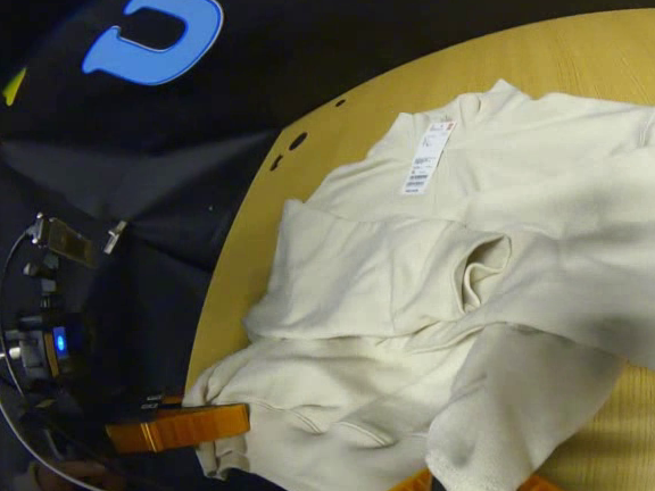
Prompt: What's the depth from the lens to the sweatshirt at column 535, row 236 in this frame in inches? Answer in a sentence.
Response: Its depth is about 9.3 inches.

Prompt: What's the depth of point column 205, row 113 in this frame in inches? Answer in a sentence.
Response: Its depth is about 31.8 inches.

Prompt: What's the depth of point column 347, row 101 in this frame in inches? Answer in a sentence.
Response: Its depth is about 28.5 inches.

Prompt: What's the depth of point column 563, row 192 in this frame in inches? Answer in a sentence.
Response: Its depth is about 9.4 inches.

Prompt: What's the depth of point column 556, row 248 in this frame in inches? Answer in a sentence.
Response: Its depth is about 8.2 inches.

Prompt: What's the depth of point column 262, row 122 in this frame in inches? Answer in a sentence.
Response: Its depth is about 34.8 inches.

